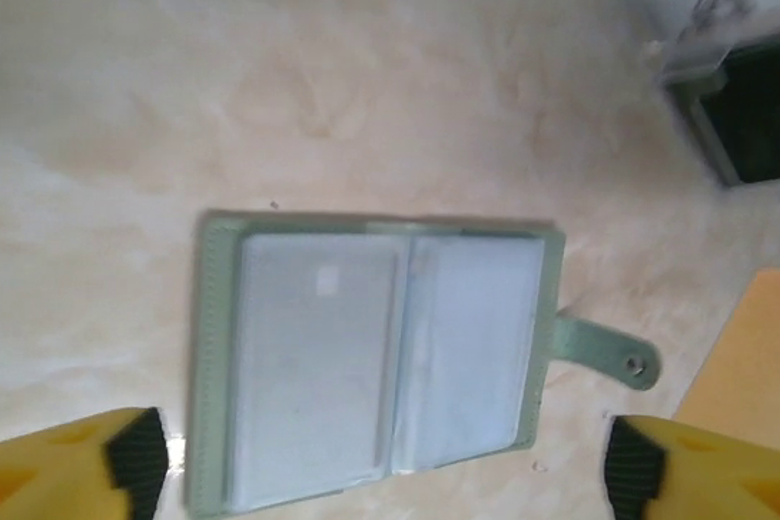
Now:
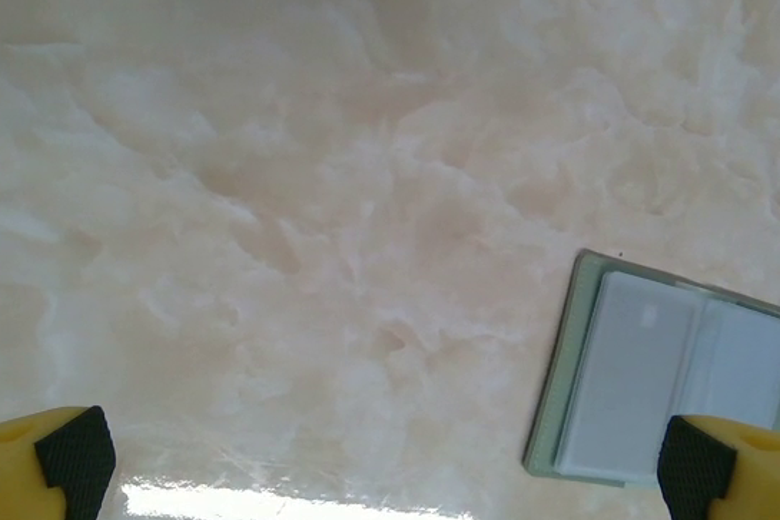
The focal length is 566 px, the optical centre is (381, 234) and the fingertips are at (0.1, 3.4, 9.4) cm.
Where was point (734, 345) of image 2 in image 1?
[463, 284]
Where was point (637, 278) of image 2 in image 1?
[297, 236]
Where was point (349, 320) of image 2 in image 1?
out of view
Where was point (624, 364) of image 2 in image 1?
[303, 352]
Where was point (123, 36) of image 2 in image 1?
out of view
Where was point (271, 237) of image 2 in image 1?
out of view
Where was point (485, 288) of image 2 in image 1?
[47, 304]
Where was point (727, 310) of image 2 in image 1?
[445, 246]
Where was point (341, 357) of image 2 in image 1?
out of view
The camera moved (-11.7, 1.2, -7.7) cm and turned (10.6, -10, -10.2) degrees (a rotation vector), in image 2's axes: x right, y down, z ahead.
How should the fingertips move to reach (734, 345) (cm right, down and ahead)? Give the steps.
In image 1: (463, 284)
Lens distortion: small
With the camera's turn undone = (463, 284) rotated by (-10.6, 10, 10.2) degrees = (551, 421)
Parallax in x = 551 − 734 = -183 px
Pixels from centre = 551 − 381 = 170 px
Depth = (focal length × move right − pixels from centre × move ahead) ÷ parallax = (566 × (-11.7) − 170 × (-7.7)) ÷ (-183) = (-6622.2 − (-1309)) ÷ (-183) = -5313.2 ÷ (-183) = 29.0 cm
Right of the camera ≈ 18.4 cm
Down from the camera ≈ 5.8 cm
From the fingertips = (right, down, depth) − fingertips = (18.4, 5.8, 29.0) − (0.1, 3.4, 9.4) = (18.3, 2.4, 19.6) cm
If I closed now, would that point be between the fingertips? no
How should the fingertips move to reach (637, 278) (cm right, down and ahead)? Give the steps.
In image 1: (297, 236)
Lens distortion: small
With the camera's turn undone = (297, 236) rotated by (-10.6, 10, 10.2) degrees = (387, 335)
Parallax in x = 387 − 637 = -250 px
Pixels from centre = 387 − 381 = 6 px
Depth = (focal length × move right − pixels from centre × move ahead) ÷ parallax = (566 × (-11.7) − 6 × (-7.7)) ÷ (-250) = (-6622.2 − (-46.2)) ÷ (-250) = -6576 ÷ (-250) = 26.3 cm
Right of the camera = (x − centre x) × depth ÷ focal length = (637 − 381) × 26.3 ÷ 566 = 11.9 cm
Down from the camera = (y − centre y) × depth ÷ focal length = (278 − 234) × 26.3 ÷ 566 = 2.0 cm
From the fingertips = (right, down, depth) − fingertips = (11.9, 2.0, 26.3) − (0.1, 3.4, 9.4) = (11.8, -1.4, 16.9) cm
If I closed now, would that point be between the fingertips? no
